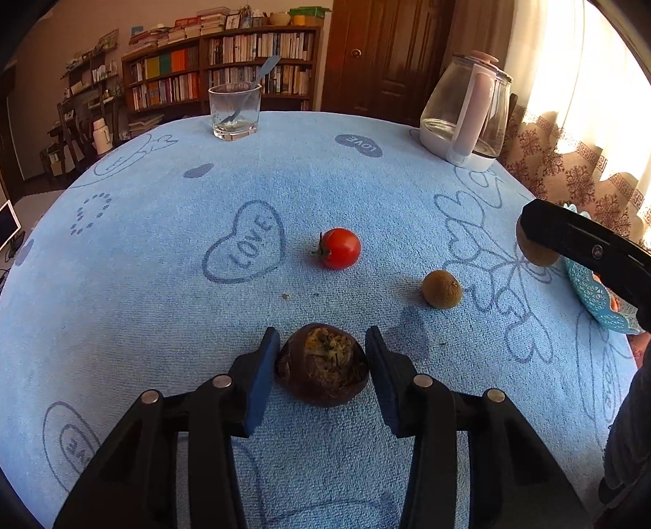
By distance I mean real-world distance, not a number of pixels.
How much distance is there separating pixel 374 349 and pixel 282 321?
0.194ft

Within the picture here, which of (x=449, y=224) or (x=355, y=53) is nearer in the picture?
(x=449, y=224)

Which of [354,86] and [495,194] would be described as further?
[354,86]

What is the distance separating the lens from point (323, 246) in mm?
159

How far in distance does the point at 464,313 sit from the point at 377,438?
0.342 ft

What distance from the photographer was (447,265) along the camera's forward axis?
183mm

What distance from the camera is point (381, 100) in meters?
1.57

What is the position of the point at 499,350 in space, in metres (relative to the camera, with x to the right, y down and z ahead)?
(0.122, 0.059, 0.137)

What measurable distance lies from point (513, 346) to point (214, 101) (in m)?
0.42

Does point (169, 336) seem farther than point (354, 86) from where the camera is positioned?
No

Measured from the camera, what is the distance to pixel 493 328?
0.485 feet

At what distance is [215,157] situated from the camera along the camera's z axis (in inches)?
10.07

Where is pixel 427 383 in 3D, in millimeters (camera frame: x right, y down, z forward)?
(34, 40, 73)

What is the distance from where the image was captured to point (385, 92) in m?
1.52

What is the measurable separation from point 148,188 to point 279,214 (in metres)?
0.15

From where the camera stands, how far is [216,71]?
1.29 m

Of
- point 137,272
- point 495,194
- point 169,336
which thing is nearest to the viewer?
point 169,336

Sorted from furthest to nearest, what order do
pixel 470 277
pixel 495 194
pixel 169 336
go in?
pixel 495 194 → pixel 470 277 → pixel 169 336

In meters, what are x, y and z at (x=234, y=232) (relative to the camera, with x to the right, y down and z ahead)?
(-0.067, -0.024, 0.178)

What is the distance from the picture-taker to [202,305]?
136 mm

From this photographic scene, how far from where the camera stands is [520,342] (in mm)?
141

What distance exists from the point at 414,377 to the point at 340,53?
1988 mm

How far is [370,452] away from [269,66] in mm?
373
